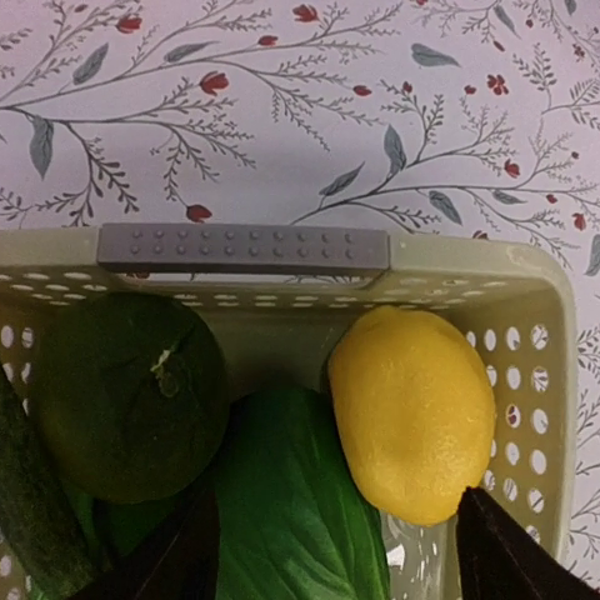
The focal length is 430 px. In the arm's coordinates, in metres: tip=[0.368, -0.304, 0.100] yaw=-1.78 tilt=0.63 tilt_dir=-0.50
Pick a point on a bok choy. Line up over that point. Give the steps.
Bok choy: at (298, 513)
Going straight down, the gripper lands at: (309, 462)
Gap right in the image ≈ -0.005 m
Gap up in the image ≈ -0.018 m
Image right, in the arm's axes = (cos(yaw), sin(yaw)) = (cos(-1.78), sin(-1.78)) = (-0.208, -0.978)
Image up, in the arm's axes = (-sin(yaw), cos(yaw)) = (0.978, -0.208)
Move = gap right × image right + gap up × image up = -0.005 × (-0.208, -0.978) + (-0.018) × (0.978, -0.208) = (-0.017, 0.009) m
New position = tip + move = (0.368, -0.304) + (-0.017, 0.009) = (0.351, -0.295) m
Length of the move = √((-0.017)² + 0.009²) = 0.019 m
Lined up before the move (within 0.02 m)? 0.019 < 0.02, so yes
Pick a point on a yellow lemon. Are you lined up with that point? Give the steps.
Yellow lemon: at (410, 425)
Going straight down, the gripper lands at: (309, 462)
Gap right in the image ≈ 0.030 m
Gap up in the image ≈ 0.014 m
Image right, in the arm's axes = (cos(yaw), sin(yaw)) = (cos(-1.78), sin(-1.78)) = (-0.208, -0.978)
Image up, in the arm's axes = (-sin(yaw), cos(yaw)) = (0.978, -0.208)
Move = gap right × image right + gap up × image up = 0.030 × (-0.208, -0.978) + 0.014 × (0.978, -0.208) = (0.007, -0.032) m
New position = tip + move = (0.368, -0.304) + (0.007, -0.032) = (0.375, -0.336) m
Length of the move = √(0.007² + (-0.032)²) = 0.033 m
Lined up (within 0.02 m)? 0.033 ≥ 0.02, so no
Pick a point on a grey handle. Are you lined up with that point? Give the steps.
Grey handle: at (241, 248)
Going straight down, the gripper lands at: (309, 462)
Gap right in the image ≈ -0.024 m
Gap up in the image ≈ 0.064 m
Image right, in the arm's axes = (cos(yaw), sin(yaw)) = (cos(-1.78), sin(-1.78)) = (-0.208, -0.978)
Image up, in the arm's axes = (-sin(yaw), cos(yaw)) = (0.978, -0.208)
Move = gap right × image right + gap up × image up = -0.024 × (-0.208, -0.978) + 0.064 × (0.978, -0.208) = (0.068, 0.010) m
New position = tip + move = (0.368, -0.304) + (0.068, 0.010) = (0.436, -0.294) m
Length of the move = √(0.068² + 0.010²) = 0.069 m
Lined up (within 0.02 m)? 0.069 ≥ 0.02, so no
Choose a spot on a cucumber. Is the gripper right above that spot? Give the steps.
Cucumber: at (4, 463)
Going straight down, the gripper lands at: (309, 462)
Gap right in the image ≈ -0.096 m
Gap up in the image ≈ 0.002 m
Image right, in the arm's axes = (cos(yaw), sin(yaw)) = (cos(-1.78), sin(-1.78)) = (-0.208, -0.978)
Image up, in the arm's axes = (-sin(yaw), cos(yaw)) = (0.978, -0.208)
Move = gap right × image right + gap up × image up = -0.096 × (-0.208, -0.978) + 0.002 × (0.978, -0.208) = (0.022, 0.093) m
New position = tip + move = (0.368, -0.304) + (0.022, 0.093) = (0.390, -0.211) m
Length of the move = √(0.022² + 0.093²) = 0.096 m
Lined up (within 0.02 m)? 0.096 ≥ 0.02, so no
